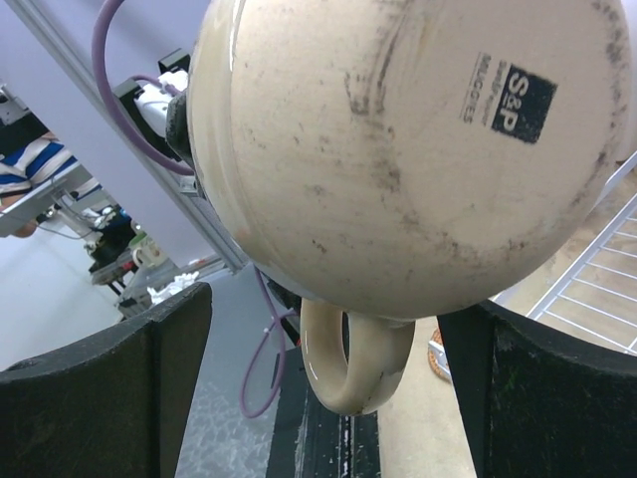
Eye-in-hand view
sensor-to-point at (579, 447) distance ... 6.7 cm
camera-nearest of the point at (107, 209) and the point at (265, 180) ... the point at (265, 180)
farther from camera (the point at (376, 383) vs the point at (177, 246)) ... the point at (177, 246)
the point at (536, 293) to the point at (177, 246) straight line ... 99.3 cm
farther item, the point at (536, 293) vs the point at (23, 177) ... the point at (23, 177)
